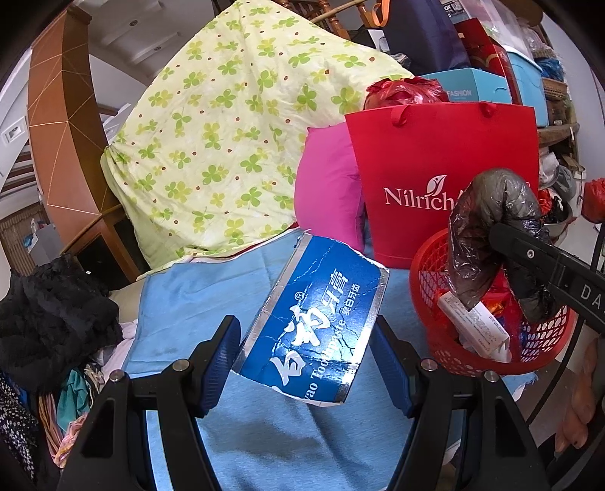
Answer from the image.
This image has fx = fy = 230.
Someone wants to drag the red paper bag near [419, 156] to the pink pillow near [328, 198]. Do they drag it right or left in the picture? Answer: Left.
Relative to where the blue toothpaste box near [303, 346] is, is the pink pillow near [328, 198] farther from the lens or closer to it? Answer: Farther.
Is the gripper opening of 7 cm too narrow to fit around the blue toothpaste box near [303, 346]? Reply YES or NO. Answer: NO.
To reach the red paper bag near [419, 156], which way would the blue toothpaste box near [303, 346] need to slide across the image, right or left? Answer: Right.
